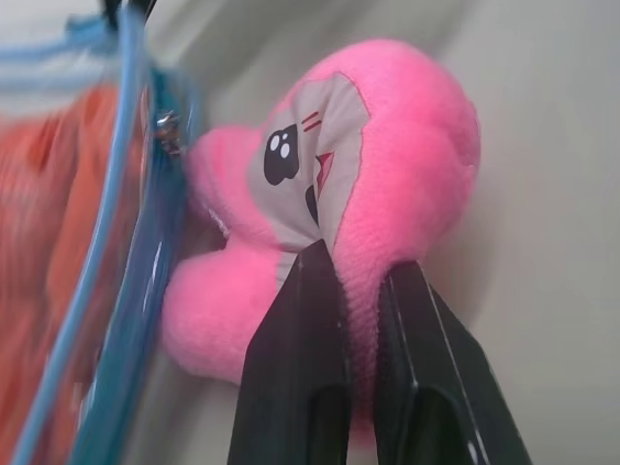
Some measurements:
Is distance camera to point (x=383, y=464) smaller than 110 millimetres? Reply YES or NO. YES
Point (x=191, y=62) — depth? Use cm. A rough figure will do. 22 centimetres
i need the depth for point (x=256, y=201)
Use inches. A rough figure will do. 5 inches
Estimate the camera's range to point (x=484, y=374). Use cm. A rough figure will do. 6 centimetres
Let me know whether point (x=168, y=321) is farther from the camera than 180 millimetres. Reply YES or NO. NO
